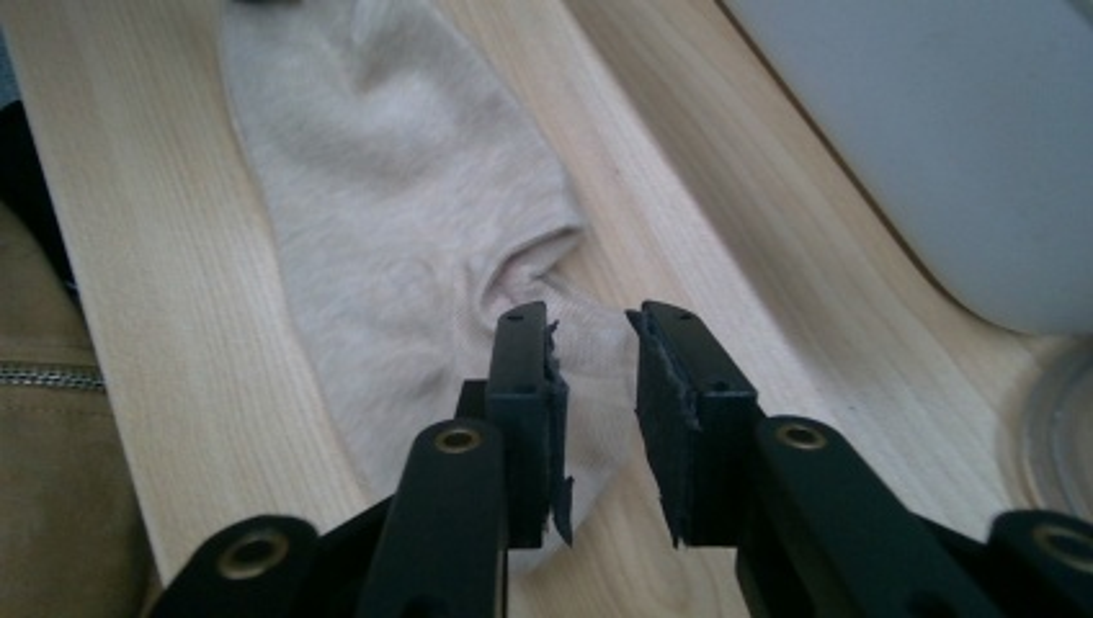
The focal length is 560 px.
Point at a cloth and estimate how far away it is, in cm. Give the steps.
Location: (411, 176)
Edge pixels: (289, 308), (574, 195)
Apparent size = √((574 - 289)² + (308 - 195)²) = 307 px
True size ≈ 8.9 cm
Depth = focal length × true size / apparent size = 560 × 8.9 / 307 = 16.2 cm
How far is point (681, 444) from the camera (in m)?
0.075
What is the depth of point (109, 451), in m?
0.184
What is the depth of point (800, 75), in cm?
16.4
